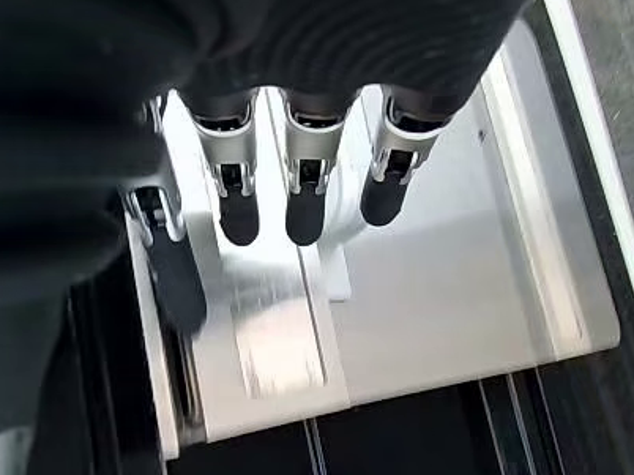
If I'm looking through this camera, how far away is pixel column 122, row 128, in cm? Maybe 6.3 centimeters.
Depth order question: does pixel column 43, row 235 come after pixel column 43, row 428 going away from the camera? no
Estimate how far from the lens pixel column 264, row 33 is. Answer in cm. Estimated at 7.6 centimeters.
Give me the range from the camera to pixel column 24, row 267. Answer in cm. Roughly 6.0 centimeters.
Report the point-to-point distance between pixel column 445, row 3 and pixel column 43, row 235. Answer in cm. About 6.3 centimeters, straight-line.
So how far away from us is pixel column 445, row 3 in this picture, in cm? 7.7 centimeters, roughly.
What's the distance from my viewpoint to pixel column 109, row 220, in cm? I'd say 6.8 centimeters.
